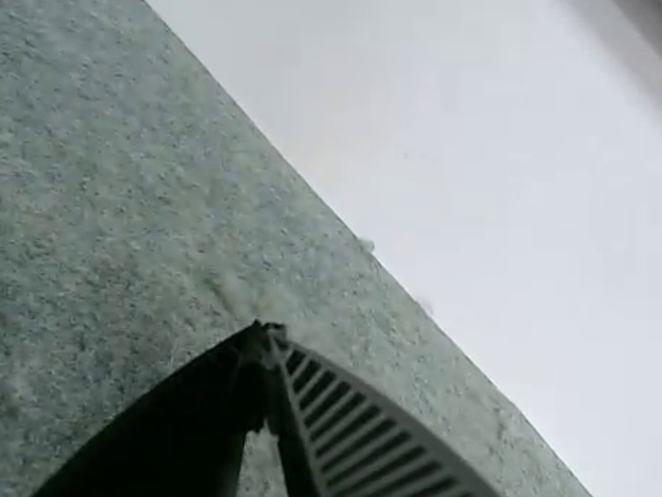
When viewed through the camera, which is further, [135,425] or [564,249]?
[564,249]

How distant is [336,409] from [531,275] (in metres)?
0.381

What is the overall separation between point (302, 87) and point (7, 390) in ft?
1.019

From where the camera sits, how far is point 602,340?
466 mm

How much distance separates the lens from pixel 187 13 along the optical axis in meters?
0.464

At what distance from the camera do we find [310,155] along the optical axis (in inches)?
18.64

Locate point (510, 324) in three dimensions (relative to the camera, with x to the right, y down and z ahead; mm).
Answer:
(130, 55, 478)

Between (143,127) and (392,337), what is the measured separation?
0.201m

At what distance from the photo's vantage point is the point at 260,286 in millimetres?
349

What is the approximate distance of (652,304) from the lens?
449 millimetres

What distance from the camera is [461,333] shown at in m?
0.490

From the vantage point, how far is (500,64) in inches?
16.75

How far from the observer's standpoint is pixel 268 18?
1.479ft

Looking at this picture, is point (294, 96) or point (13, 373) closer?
point (13, 373)

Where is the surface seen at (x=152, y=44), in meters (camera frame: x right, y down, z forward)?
(-0.120, -0.137, 0.434)

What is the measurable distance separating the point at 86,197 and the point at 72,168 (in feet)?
0.055

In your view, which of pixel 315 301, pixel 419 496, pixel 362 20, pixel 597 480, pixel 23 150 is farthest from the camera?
pixel 597 480

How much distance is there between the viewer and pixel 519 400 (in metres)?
0.495

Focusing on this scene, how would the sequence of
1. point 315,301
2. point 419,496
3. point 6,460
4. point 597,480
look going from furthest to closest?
point 597,480
point 315,301
point 6,460
point 419,496

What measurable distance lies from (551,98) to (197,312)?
0.269 metres

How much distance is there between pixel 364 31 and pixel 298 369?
359 mm

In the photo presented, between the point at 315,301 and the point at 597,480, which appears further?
the point at 597,480

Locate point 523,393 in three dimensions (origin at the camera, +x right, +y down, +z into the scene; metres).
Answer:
(0.143, 0.108, 0.492)
